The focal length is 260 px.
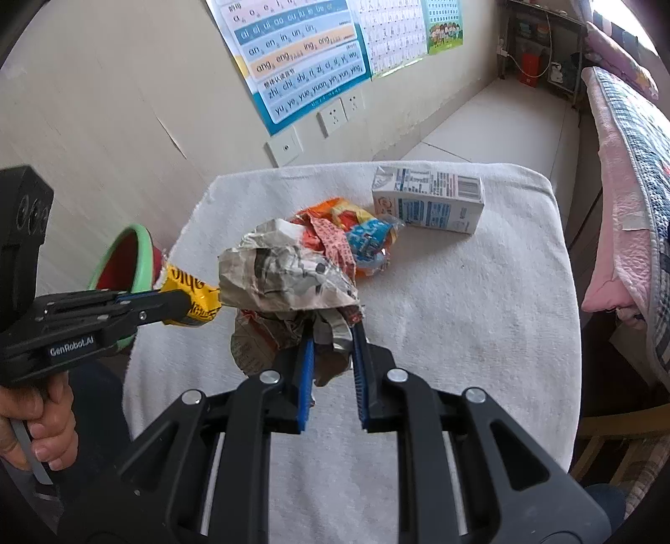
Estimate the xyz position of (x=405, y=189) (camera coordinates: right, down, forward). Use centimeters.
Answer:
(6.8, -6.8, 22.9)

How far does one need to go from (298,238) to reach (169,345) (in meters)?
0.273

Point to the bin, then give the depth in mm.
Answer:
(126, 260), 419 mm

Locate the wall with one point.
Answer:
(126, 105)

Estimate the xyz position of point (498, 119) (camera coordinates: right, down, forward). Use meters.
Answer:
(0.879, -0.761, 1.006)

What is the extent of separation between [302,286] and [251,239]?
0.036 meters

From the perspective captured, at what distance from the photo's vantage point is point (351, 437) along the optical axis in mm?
180

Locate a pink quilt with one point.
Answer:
[620, 209]

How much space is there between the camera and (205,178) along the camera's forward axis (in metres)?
0.507

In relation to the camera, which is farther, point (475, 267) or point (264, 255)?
point (475, 267)

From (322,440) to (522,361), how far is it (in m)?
0.190

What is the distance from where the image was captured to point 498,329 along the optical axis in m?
0.193

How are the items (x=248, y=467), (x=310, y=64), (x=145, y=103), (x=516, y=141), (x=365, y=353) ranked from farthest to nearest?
1. (x=516, y=141)
2. (x=310, y=64)
3. (x=145, y=103)
4. (x=365, y=353)
5. (x=248, y=467)

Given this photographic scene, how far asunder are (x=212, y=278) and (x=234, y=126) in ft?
1.227

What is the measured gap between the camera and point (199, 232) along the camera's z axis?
35.6 centimetres

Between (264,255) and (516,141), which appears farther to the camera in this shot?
(516,141)

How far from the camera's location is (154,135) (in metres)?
0.367

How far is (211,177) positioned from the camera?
0.517 metres

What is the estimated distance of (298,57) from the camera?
0.470m

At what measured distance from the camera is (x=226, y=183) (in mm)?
402
